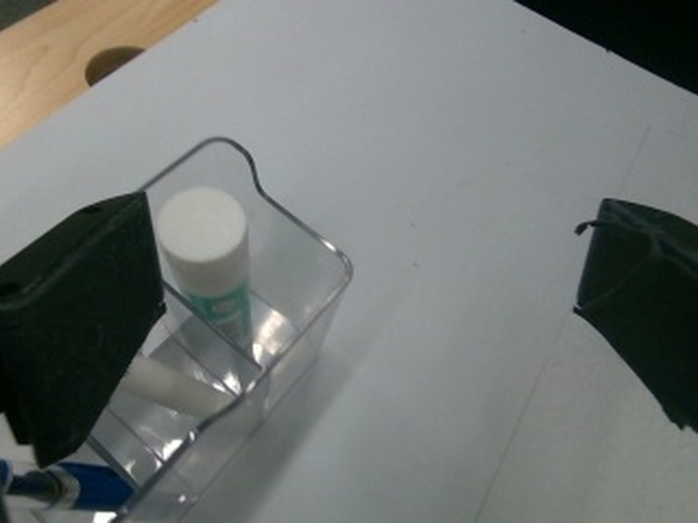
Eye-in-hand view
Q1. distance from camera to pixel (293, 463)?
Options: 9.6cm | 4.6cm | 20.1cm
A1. 20.1cm

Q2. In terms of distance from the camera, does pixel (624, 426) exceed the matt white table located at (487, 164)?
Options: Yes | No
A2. No

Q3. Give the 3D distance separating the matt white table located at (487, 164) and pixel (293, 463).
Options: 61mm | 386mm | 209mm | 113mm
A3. 209mm

